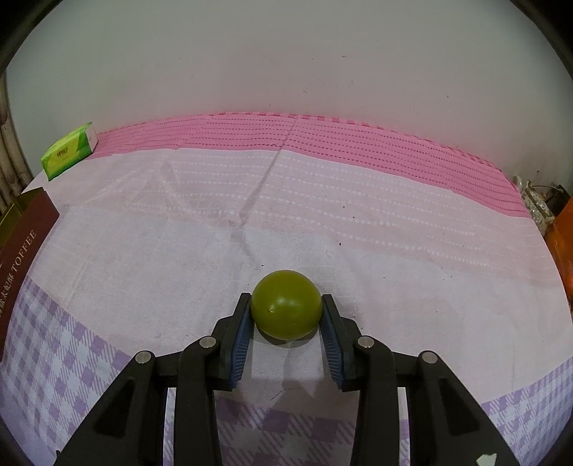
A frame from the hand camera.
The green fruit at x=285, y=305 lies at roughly 4 inches from the camera.
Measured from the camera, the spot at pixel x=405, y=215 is 7 inches away.
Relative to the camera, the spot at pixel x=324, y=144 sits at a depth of 11 inches.
